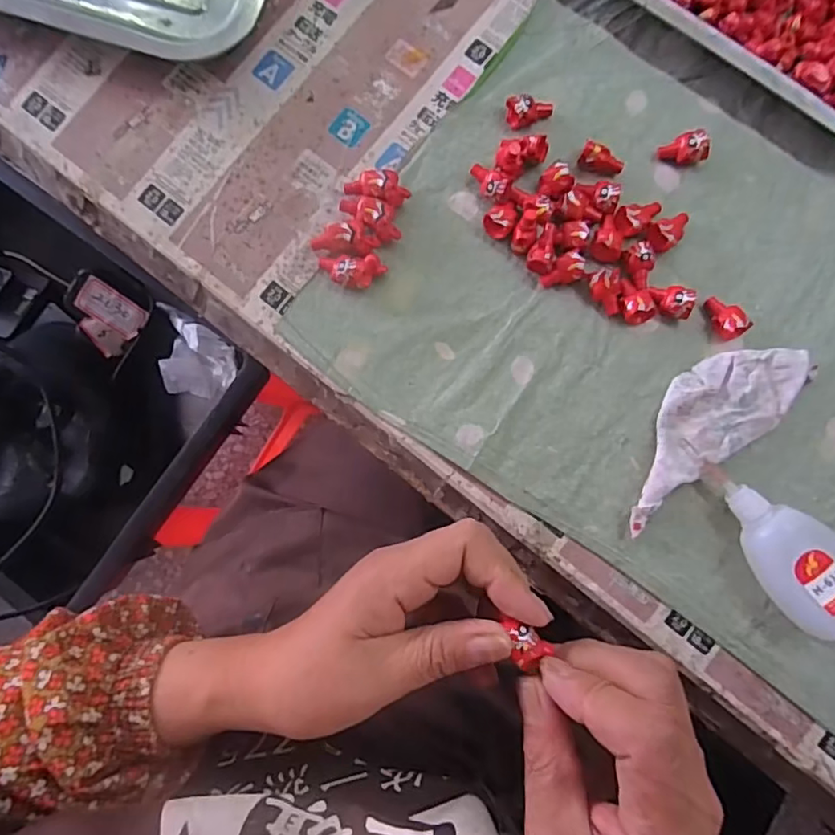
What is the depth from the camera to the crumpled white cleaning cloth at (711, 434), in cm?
30.4
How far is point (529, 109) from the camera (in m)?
0.320
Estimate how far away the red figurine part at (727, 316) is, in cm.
30.9
